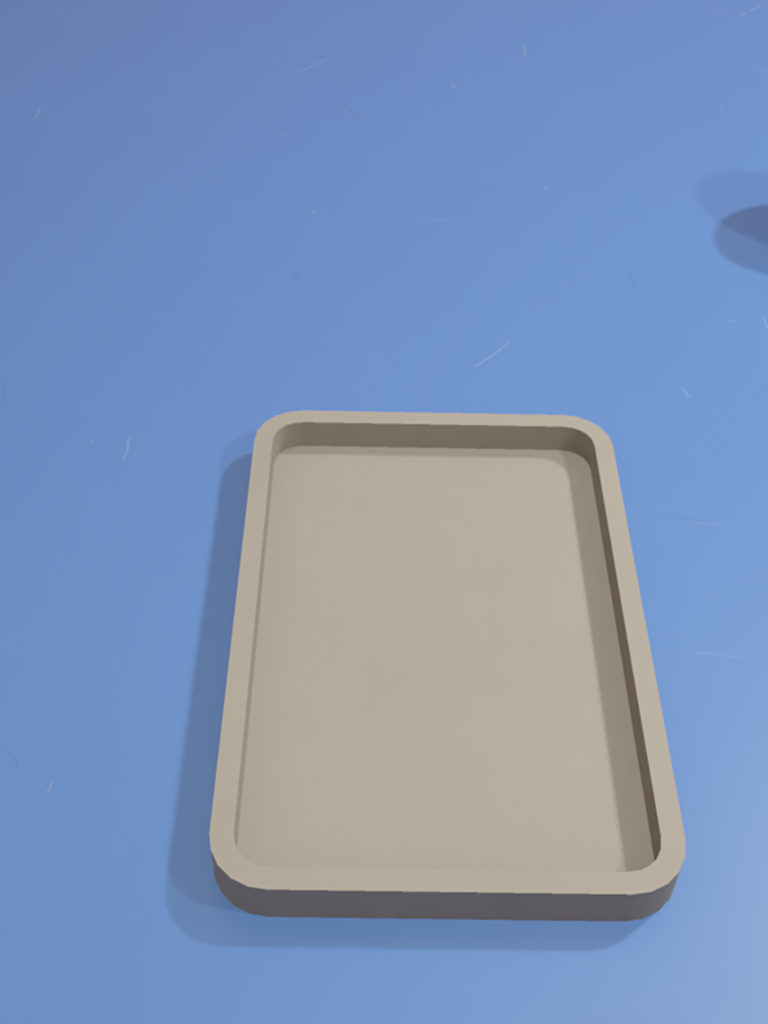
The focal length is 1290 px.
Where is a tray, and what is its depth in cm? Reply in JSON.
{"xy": [441, 678], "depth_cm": 39.4}
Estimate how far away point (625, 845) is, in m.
0.354
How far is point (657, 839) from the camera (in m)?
0.347
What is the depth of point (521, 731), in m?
0.380
